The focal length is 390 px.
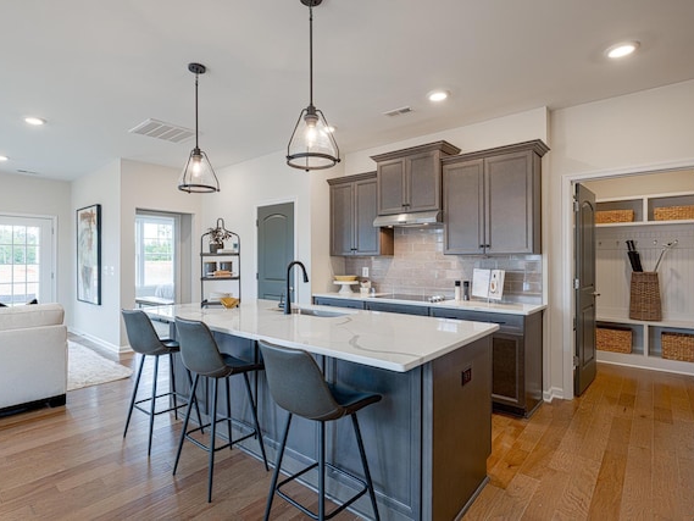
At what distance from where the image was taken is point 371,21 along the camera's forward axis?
7.88ft

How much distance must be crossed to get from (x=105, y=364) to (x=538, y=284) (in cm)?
508

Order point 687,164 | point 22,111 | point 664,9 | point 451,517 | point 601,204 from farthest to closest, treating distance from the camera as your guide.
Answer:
point 601,204, point 22,111, point 687,164, point 664,9, point 451,517

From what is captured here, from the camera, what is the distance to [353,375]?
2.12 metres

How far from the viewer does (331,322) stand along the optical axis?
251 cm

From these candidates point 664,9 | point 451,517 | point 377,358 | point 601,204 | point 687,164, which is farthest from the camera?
point 601,204

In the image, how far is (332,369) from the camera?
220 centimetres

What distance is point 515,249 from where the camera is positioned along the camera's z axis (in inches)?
142

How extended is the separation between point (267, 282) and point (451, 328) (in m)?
3.64

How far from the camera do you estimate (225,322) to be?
2.55m

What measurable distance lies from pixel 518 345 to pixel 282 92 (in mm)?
2945

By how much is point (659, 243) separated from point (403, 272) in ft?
10.4

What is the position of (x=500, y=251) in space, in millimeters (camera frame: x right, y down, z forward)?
(1434, -81, 3709)

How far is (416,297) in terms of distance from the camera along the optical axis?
14.9 ft

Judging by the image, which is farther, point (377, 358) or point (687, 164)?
point (687, 164)

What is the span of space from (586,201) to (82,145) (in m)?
5.91

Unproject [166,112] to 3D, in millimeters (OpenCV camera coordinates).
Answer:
(-1795, -1468, 3867)

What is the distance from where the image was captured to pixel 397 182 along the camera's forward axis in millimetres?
4319

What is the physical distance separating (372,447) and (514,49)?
2.71 metres

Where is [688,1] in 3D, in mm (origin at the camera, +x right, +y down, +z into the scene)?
(1910, -1448, 2247)

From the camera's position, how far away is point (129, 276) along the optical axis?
552cm

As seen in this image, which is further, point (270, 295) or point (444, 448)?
point (270, 295)

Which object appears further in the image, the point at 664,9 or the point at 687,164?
the point at 687,164
